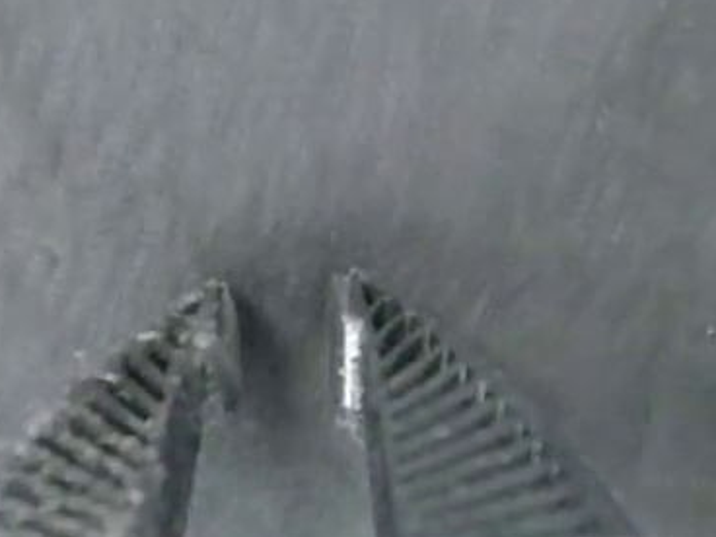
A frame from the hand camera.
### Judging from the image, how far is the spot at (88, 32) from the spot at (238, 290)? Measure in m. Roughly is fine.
0.04

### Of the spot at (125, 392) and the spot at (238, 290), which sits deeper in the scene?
spot at (238, 290)

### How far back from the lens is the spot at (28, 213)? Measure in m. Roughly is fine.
0.12

